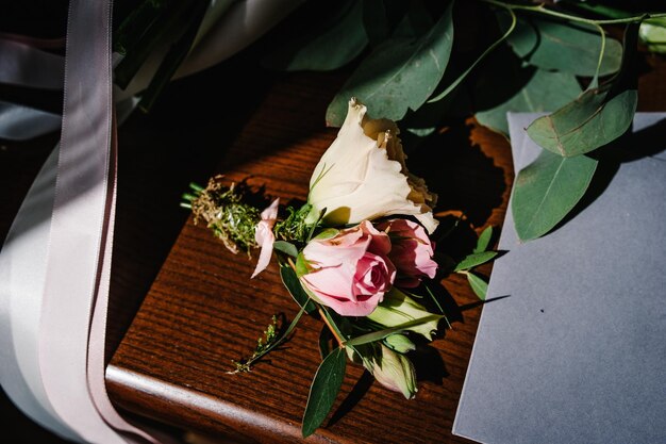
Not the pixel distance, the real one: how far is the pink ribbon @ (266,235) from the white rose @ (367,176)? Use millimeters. About 63 millimeters
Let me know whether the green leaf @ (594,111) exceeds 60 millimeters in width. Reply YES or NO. NO
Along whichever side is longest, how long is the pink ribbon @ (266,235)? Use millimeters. About 34 millimeters
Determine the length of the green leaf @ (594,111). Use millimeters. About 64 millimeters
